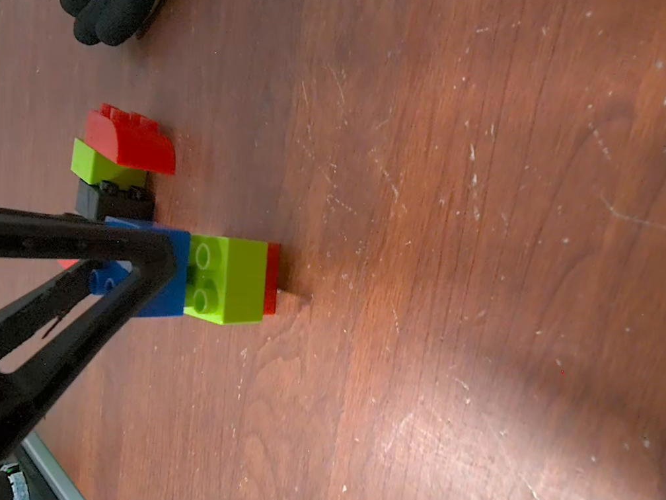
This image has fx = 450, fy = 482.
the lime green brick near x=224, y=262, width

30 mm

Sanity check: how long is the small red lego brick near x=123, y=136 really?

51 mm

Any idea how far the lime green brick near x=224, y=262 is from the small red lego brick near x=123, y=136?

126 mm

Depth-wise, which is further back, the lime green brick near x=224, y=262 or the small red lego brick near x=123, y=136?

the small red lego brick

